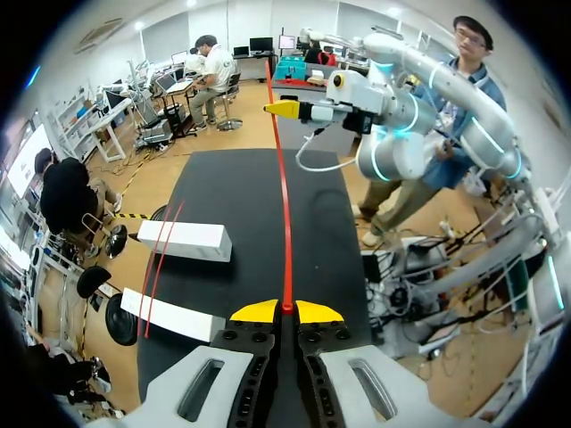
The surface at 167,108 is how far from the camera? It's roughly 185.3 centimetres from the lens.
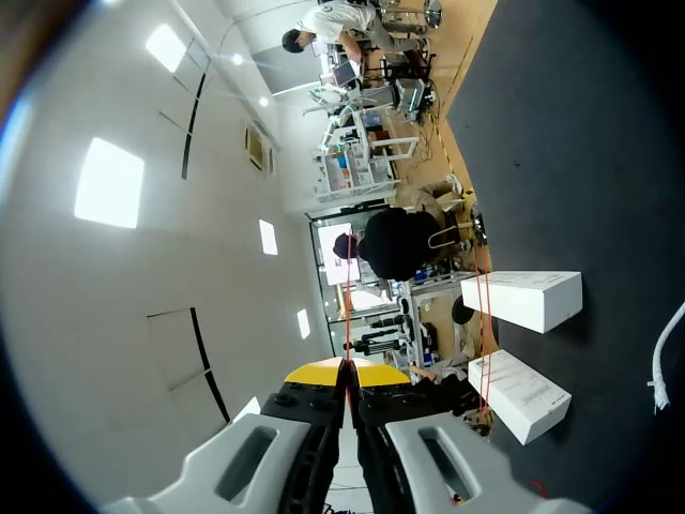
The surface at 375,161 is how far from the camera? It's roughly 321.1 centimetres from the lens.
